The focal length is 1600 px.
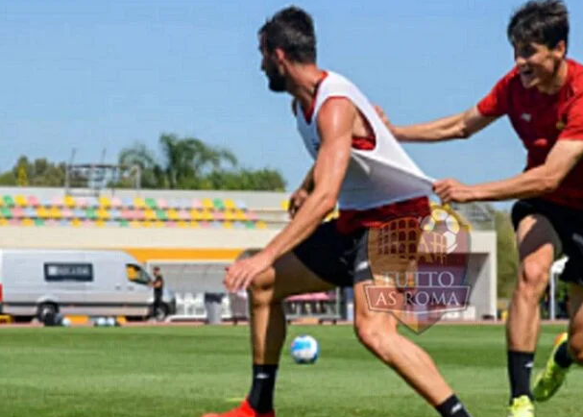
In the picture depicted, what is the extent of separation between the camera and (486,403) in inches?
456

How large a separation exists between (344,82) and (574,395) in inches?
214

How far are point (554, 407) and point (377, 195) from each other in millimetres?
3633

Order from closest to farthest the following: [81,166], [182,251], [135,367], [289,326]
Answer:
[135,367]
[289,326]
[182,251]
[81,166]

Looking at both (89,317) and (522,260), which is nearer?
(522,260)

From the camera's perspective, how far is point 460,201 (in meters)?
6.91

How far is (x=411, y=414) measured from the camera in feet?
33.7

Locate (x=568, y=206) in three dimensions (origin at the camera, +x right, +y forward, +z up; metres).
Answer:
(1.47, 8.51, 0.01)

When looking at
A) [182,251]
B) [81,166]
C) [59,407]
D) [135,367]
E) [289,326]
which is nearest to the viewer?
[59,407]

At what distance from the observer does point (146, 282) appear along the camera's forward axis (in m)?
52.1

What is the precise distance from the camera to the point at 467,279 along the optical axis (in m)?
7.74

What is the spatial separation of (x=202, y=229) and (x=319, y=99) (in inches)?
2232

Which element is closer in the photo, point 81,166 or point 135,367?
point 135,367

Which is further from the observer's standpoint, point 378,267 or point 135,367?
point 135,367

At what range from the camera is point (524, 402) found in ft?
26.6

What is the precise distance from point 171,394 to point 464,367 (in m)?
6.11

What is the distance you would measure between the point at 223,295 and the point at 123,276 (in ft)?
10.9

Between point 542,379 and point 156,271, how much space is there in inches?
1658

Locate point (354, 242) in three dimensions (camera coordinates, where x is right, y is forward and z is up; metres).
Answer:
(0.32, 7.98, -0.17)

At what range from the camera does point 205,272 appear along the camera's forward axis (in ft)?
194

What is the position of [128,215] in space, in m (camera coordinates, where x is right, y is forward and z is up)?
(-6.83, 66.84, -0.30)

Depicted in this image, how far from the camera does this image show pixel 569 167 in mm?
7693

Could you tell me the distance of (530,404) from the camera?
8118mm
